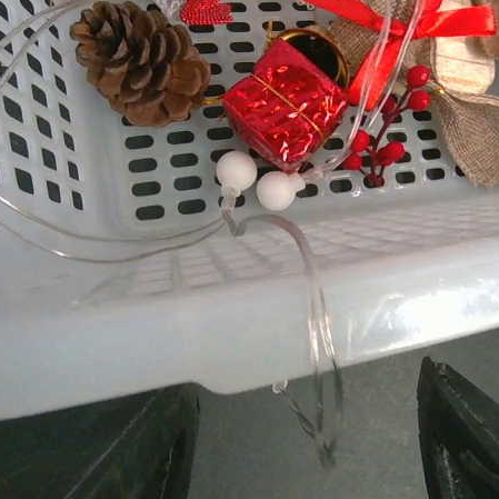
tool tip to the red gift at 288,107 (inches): 3.7
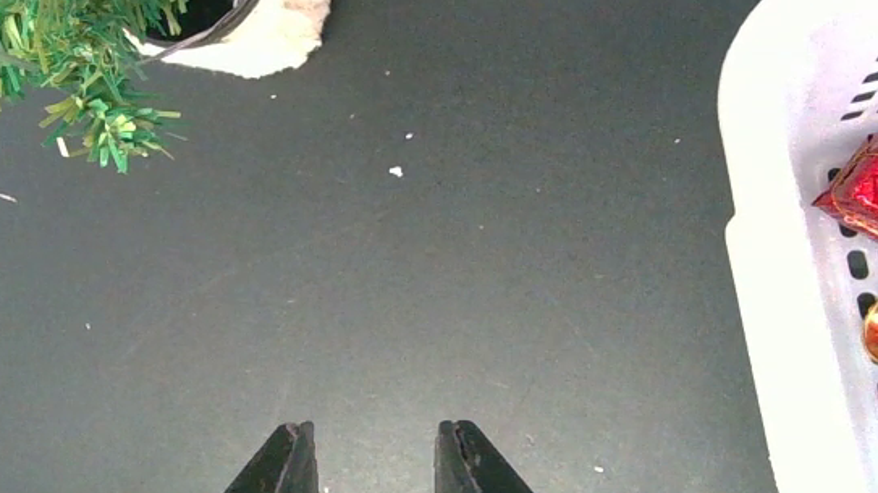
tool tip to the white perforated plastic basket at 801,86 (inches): 6.5
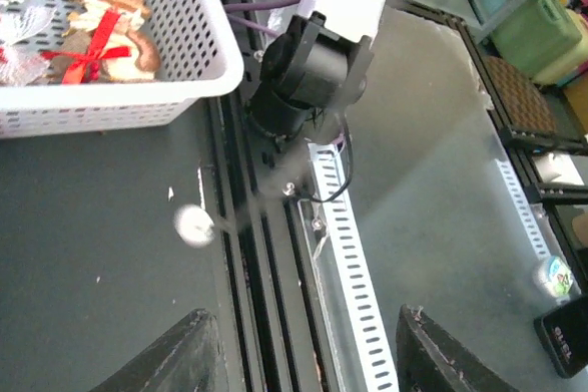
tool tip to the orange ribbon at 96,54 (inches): 14.0
